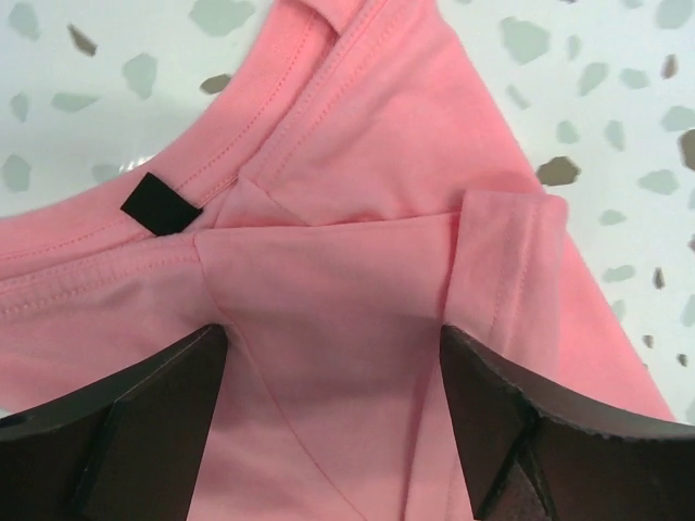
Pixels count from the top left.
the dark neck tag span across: 20 mm.
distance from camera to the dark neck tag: 142 mm.
